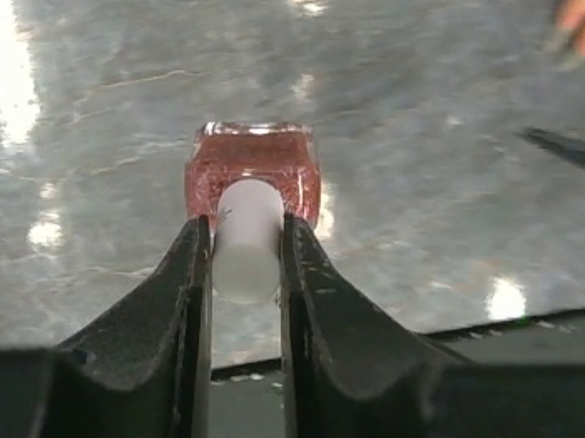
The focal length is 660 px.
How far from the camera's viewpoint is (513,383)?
36 mm

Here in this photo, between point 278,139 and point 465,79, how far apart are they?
16.4 centimetres

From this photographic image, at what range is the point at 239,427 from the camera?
1.220ft

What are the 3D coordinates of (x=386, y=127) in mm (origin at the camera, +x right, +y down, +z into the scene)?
(45, -44, 314)

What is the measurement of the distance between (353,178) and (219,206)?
0.16 meters

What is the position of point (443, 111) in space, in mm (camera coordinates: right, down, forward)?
(73, -53, 318)

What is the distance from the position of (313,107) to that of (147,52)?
79mm

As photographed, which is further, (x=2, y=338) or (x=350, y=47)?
(x=2, y=338)

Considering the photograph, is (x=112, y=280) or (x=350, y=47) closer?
(x=350, y=47)

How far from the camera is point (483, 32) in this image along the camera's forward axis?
30.4 cm

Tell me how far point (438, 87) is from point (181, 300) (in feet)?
0.79

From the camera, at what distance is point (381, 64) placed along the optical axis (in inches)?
11.77

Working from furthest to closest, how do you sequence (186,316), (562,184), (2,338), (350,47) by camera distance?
(562,184), (2,338), (350,47), (186,316)

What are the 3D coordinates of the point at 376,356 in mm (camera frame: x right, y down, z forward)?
(10, 16, 78)

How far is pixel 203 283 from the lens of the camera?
0.11 metres

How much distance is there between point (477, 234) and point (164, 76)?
18.5 centimetres

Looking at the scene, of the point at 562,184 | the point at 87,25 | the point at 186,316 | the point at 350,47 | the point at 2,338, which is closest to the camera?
the point at 186,316

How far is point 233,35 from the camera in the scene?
0.907 feet

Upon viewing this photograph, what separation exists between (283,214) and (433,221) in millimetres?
207

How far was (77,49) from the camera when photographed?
26.3 centimetres

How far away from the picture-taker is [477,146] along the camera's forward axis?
1.086 feet

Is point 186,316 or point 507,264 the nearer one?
point 186,316

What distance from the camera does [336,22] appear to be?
285mm
